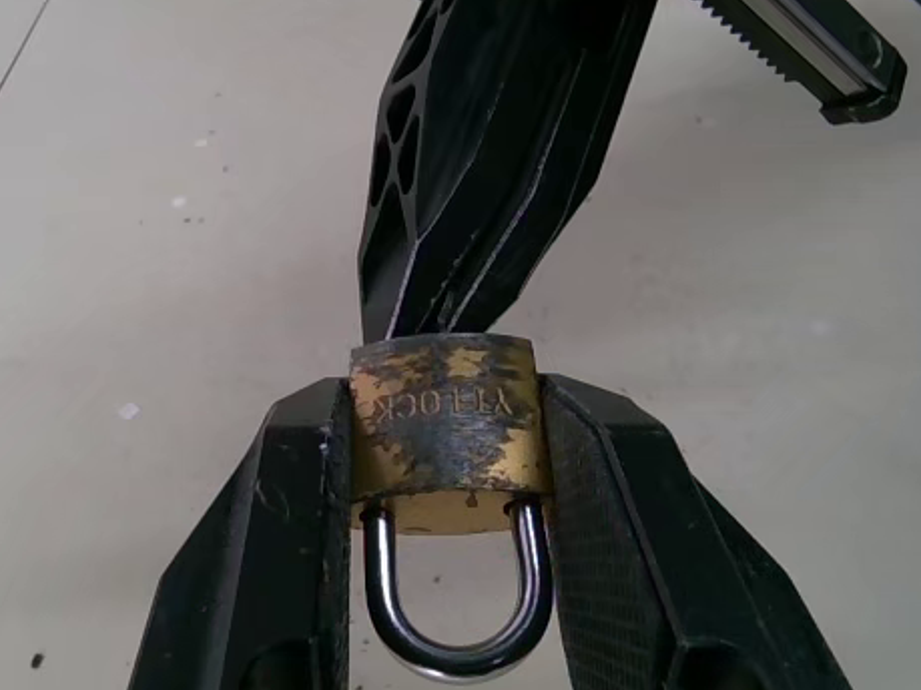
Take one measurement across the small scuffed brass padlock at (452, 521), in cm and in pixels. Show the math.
Actual span ~ 3.9 cm
Opposite edges: (449, 336), (456, 681)
Span in the image = sqrt((456 - 449)**2 + (681 - 336)**2) = 345 px
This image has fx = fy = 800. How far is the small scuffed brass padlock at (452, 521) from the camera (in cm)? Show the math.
Distance from the camera = focal length * actual span / span in the image = 800 * 3.9 / 345 = 9.0 cm
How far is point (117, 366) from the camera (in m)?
0.23
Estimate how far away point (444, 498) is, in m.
0.09
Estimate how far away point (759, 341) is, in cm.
20.7
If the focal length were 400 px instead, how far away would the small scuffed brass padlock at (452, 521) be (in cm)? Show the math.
Distance from the camera = focal length * actual span / span in the image = 400 * 3.9 / 345 = 4.5 cm
